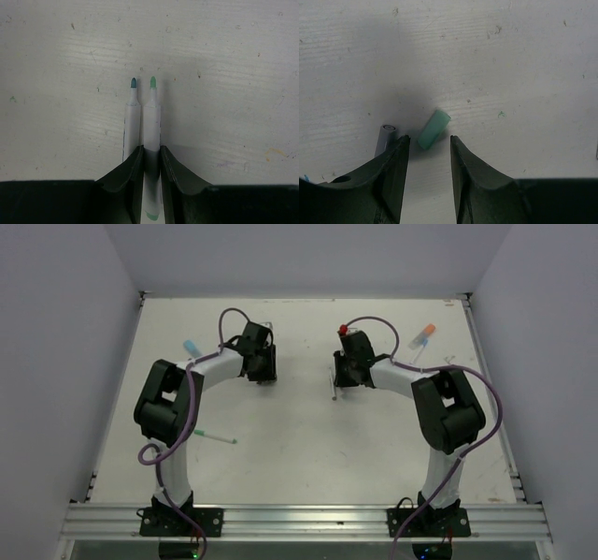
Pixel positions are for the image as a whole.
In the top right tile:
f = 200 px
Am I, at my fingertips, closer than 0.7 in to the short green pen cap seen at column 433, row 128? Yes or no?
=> Yes.
